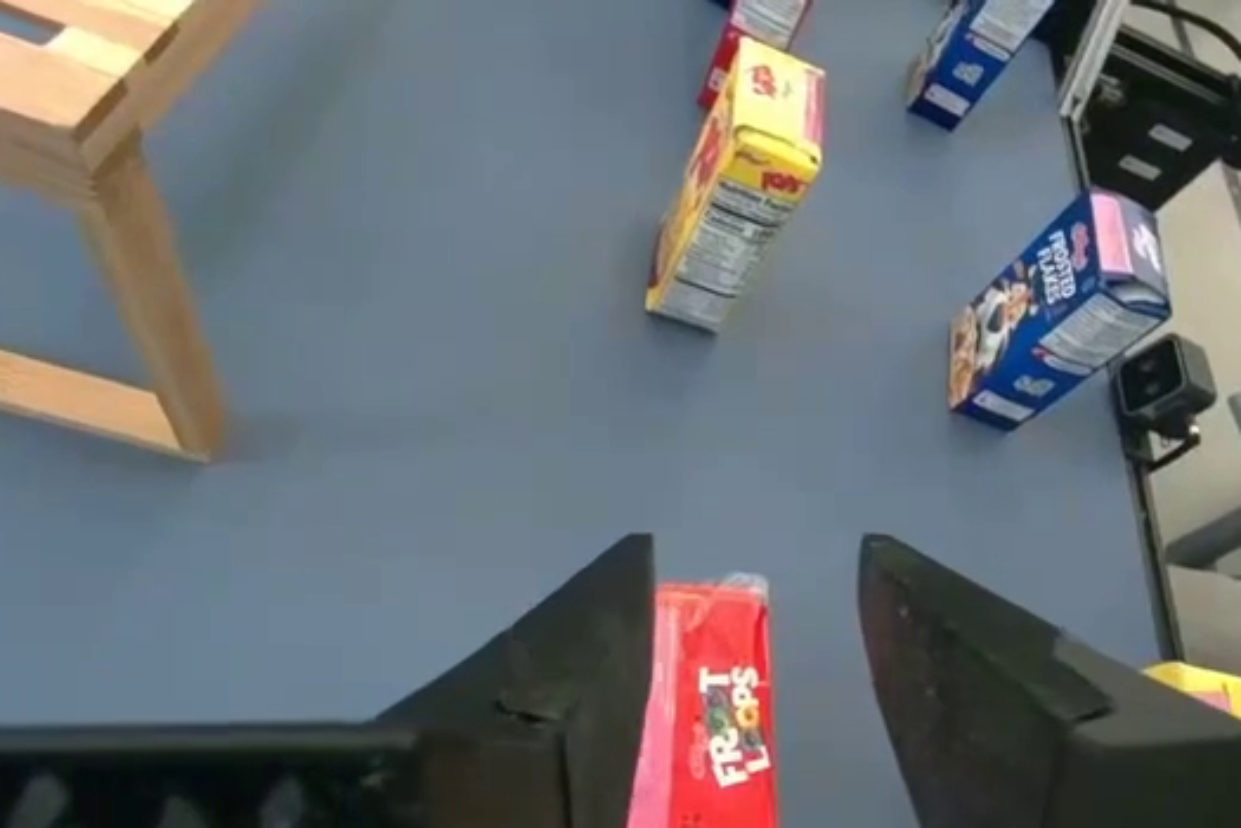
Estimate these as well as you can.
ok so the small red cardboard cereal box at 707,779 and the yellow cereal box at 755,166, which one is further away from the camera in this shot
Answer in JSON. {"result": "yellow cereal box"}
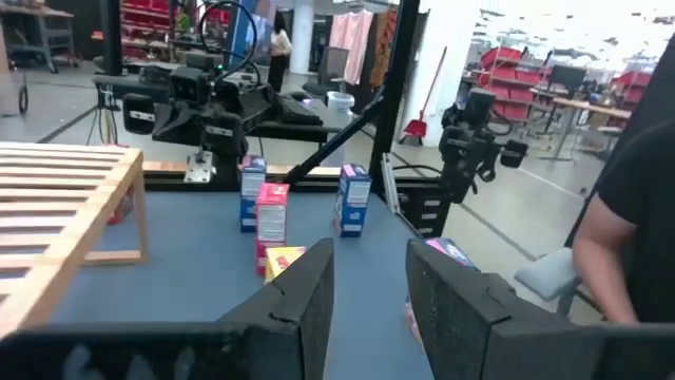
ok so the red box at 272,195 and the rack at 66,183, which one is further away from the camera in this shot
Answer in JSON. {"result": "red box"}
